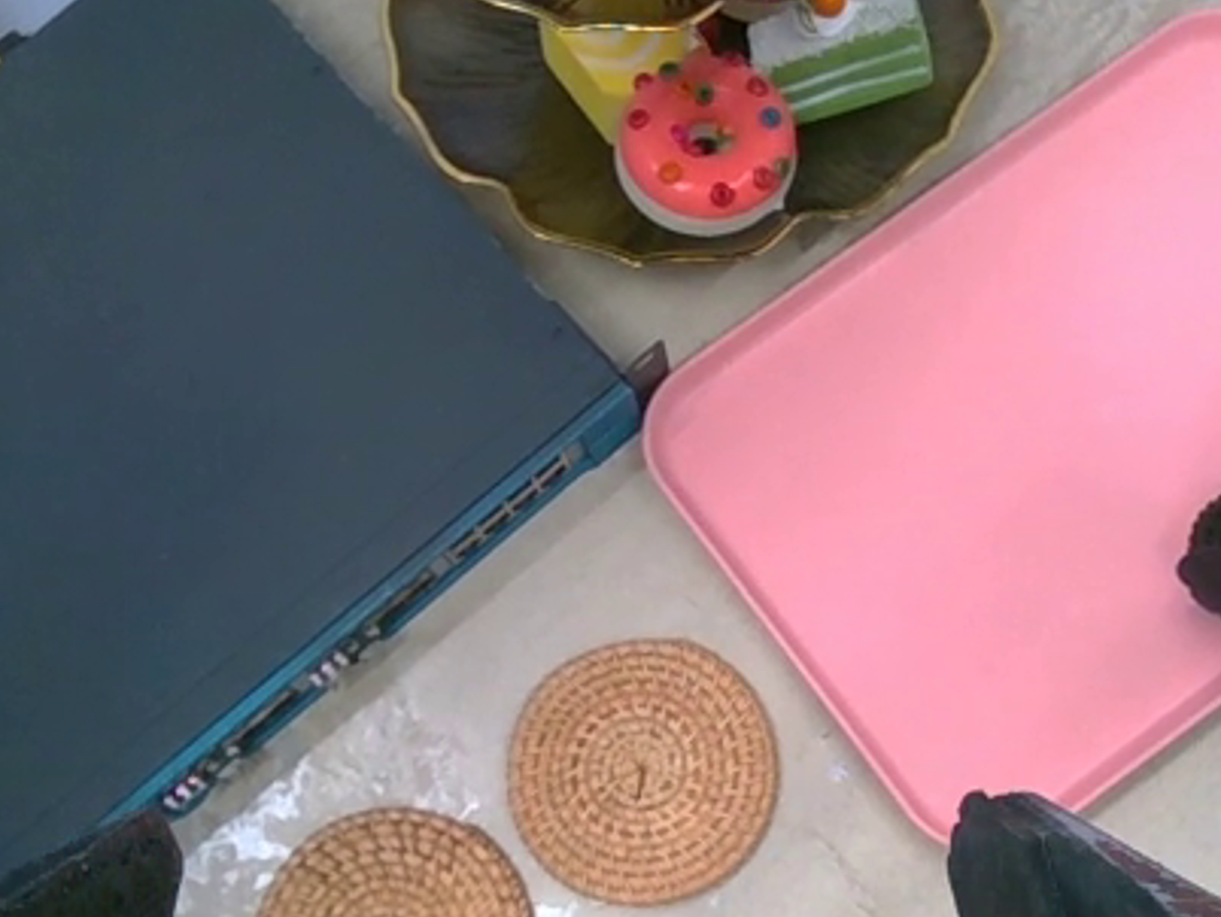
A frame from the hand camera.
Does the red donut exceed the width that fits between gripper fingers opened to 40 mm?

Yes

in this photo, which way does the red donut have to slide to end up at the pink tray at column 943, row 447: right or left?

right

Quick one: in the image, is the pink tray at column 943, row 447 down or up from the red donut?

down

